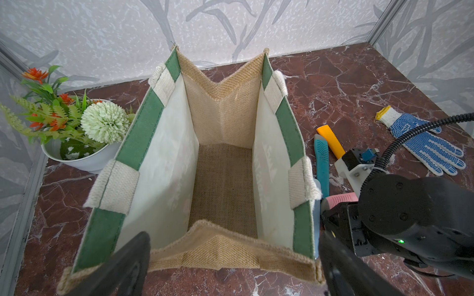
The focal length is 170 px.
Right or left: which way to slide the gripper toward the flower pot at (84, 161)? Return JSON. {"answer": "left"}
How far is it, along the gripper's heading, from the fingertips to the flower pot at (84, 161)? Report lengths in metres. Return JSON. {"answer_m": 0.173}
